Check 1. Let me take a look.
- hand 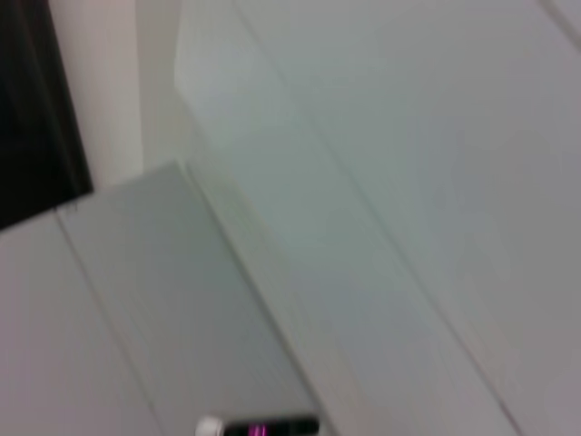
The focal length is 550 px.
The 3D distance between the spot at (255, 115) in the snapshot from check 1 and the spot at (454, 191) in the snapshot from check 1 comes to 17.9 in.
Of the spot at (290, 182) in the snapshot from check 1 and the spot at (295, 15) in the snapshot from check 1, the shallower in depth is the spot at (295, 15) in the snapshot from check 1.
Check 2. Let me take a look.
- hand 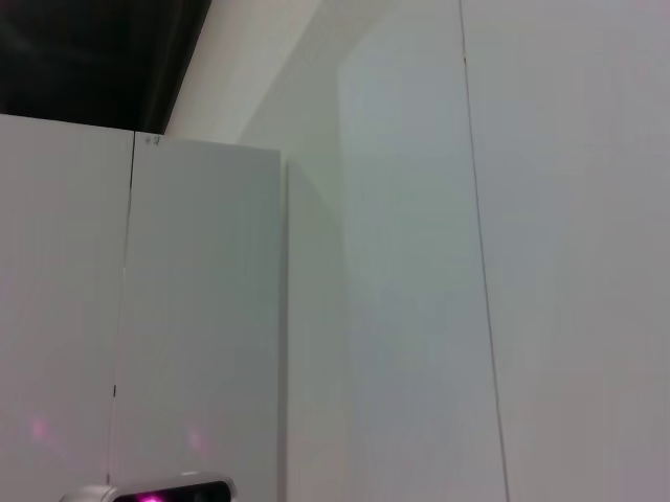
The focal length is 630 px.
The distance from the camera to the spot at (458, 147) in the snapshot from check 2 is 33.5 in.
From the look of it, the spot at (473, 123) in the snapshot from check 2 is 32.4 in from the camera.
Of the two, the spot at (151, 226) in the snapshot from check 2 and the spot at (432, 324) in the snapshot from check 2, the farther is the spot at (151, 226) in the snapshot from check 2.
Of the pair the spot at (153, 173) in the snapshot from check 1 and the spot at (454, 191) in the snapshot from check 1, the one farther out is the spot at (153, 173) in the snapshot from check 1.
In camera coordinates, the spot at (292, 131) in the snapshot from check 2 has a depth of 58.6 in.
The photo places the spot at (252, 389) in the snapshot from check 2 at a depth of 55.9 in.
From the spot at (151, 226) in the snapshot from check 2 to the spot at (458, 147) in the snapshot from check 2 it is 32.7 in.
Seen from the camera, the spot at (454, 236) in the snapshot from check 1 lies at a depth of 24.9 in.
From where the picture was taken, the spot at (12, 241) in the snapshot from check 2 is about 52.7 in away.
